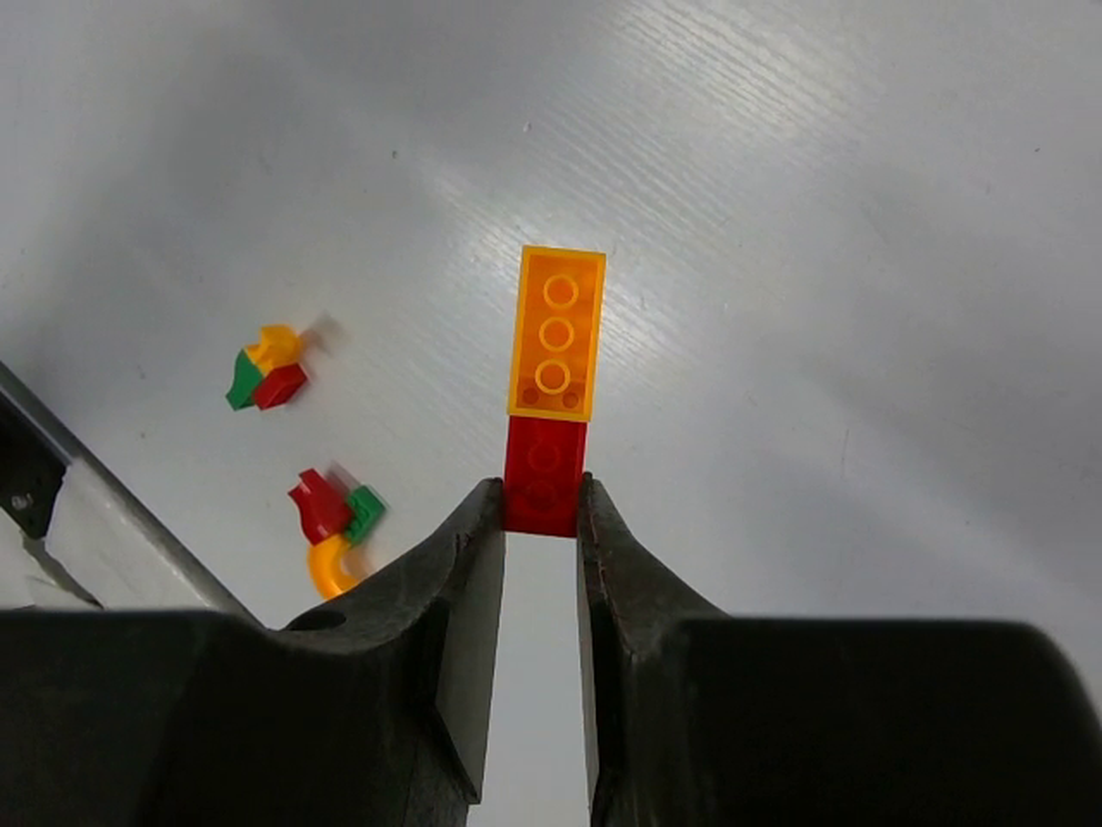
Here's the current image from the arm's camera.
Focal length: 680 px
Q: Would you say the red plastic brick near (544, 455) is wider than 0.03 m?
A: Nope
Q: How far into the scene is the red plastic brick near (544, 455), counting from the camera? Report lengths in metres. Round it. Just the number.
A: 0.13
